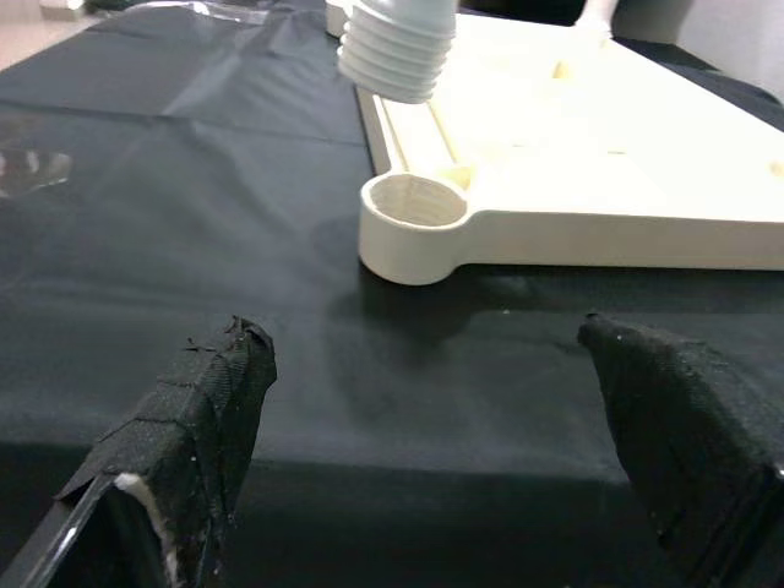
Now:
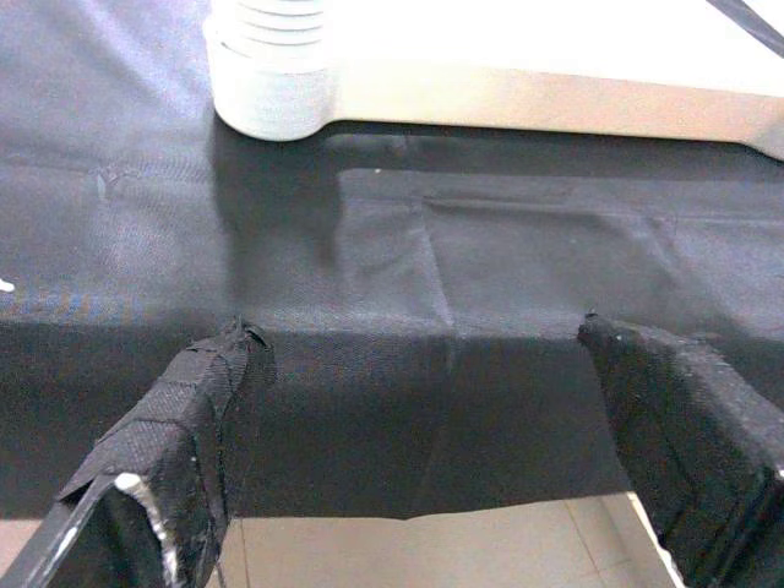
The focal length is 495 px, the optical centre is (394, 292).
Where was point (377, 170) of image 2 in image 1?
[506, 311]
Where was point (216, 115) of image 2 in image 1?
[358, 263]
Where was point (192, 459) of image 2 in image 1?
on the gripper
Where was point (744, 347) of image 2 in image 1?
out of view
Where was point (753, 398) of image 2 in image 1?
on the gripper
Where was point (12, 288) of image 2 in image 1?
hidden
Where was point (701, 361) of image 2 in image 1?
on the gripper
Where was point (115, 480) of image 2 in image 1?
on the gripper
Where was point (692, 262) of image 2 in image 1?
out of view
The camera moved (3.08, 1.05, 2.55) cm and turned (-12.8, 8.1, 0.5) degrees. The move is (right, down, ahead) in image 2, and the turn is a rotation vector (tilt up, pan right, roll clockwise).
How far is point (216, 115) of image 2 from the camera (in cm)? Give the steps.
Same point in image 1: (358, 263)
Lens distortion: small
Corrected for the turn = (358, 263) rotated by (12.8, -8.1, -0.5) degrees = (282, 147)
Parallax in x = 282 - 216 = 66 px
Pixels from centre = 282 - 394 = -112 px
Depth = (focal length * move right - pixels from centre * move ahead) / parallax = (495 * 3.08 - (-112) * 2.55) / 66 = (1524.6 - (-285.6)) / 66 = 1810.2 / 66 = 27.4 cm
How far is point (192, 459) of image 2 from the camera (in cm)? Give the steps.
Same point in image 1: it moves with the camera, so can't triangulate
Estimated depth: about 6.8 cm
